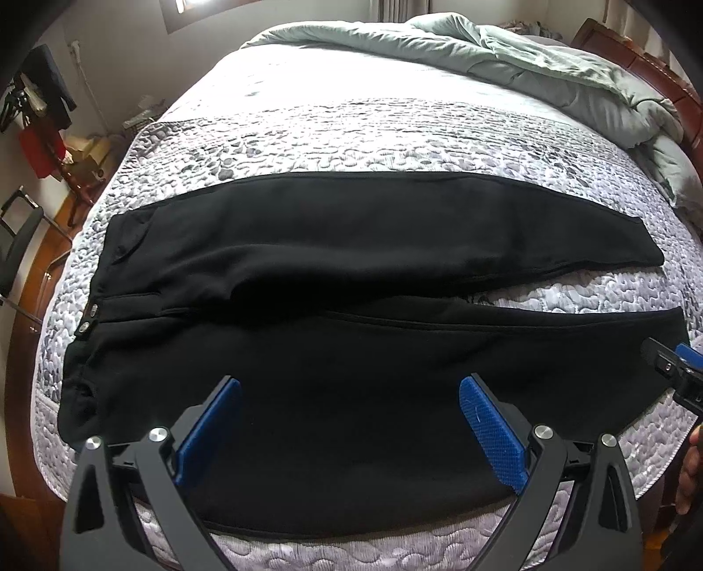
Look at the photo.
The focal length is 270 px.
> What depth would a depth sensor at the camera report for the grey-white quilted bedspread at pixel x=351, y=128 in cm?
39.7 cm.
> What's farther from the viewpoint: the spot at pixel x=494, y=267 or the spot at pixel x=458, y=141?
The spot at pixel x=458, y=141.
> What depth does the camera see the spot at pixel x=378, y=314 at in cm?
21.9 cm.
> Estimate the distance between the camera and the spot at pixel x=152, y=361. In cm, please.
20.2 cm.
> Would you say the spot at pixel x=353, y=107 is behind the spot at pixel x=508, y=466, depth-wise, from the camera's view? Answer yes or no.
Yes.
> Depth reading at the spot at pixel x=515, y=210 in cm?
26.8 cm.
